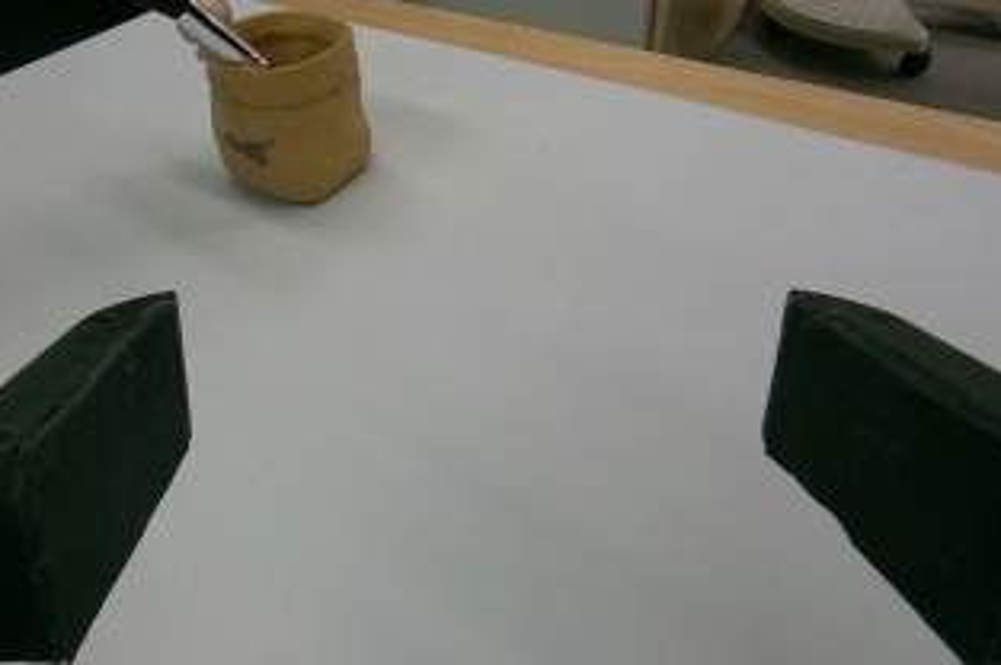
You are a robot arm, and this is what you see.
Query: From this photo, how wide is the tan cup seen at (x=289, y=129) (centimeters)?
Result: 7.7 centimeters
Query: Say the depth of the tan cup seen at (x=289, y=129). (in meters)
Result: 0.336 meters
